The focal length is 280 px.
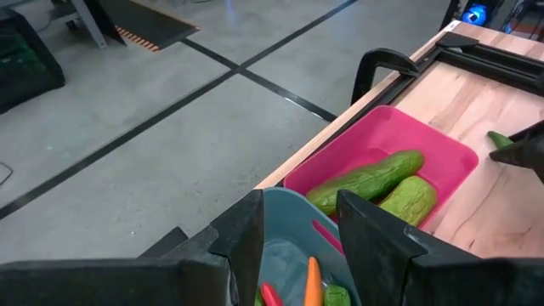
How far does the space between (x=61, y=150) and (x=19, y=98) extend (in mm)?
653

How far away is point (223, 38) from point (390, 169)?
2.240 metres

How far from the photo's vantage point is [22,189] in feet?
4.424

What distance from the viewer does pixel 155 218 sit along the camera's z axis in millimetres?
1226

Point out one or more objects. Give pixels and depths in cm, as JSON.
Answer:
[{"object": "teal basket", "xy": [293, 255], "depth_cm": 28.9}]

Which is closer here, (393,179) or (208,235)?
(208,235)

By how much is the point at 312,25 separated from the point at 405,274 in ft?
8.423

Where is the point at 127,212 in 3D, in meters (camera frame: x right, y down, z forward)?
(-0.676, 0.256, 1.252)

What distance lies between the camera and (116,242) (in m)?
1.157

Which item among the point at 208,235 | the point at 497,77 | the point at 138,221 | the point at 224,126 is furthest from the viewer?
the point at 224,126

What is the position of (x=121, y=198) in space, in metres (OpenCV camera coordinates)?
(-0.729, 0.201, 1.297)

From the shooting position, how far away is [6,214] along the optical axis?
1262mm

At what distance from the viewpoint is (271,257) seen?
0.289 m

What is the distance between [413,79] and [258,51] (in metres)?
1.795

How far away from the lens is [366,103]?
0.431m

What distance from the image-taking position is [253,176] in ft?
4.449

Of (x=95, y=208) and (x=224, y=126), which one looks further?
(x=224, y=126)

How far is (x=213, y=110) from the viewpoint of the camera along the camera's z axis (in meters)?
1.680
